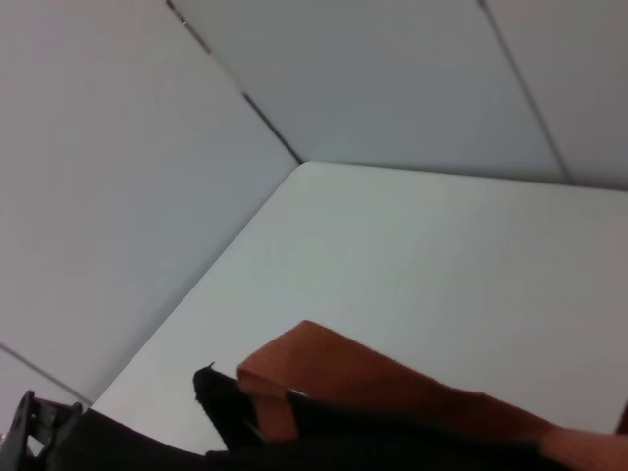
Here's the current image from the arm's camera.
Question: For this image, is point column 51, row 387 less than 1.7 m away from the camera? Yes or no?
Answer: Yes

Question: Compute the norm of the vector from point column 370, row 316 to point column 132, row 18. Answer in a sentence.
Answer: The real-world distance between point column 370, row 316 and point column 132, row 18 is approximately 441 mm.

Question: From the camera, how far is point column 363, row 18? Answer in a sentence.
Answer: In this image, the depth of point column 363, row 18 is roughly 496 mm.

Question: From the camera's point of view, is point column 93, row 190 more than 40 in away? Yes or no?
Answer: No

